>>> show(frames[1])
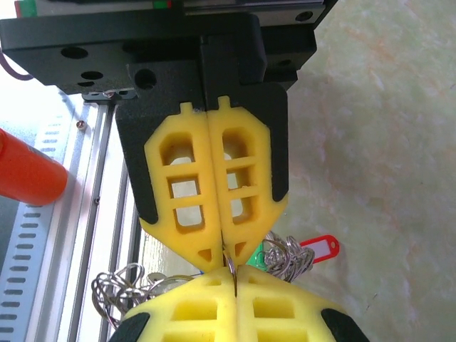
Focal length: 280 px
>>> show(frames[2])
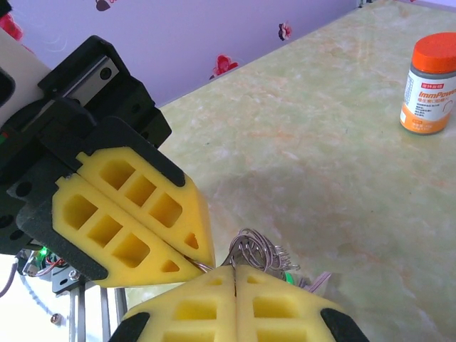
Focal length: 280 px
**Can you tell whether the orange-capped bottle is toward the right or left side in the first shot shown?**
left

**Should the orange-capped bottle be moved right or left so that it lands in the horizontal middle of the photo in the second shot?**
left

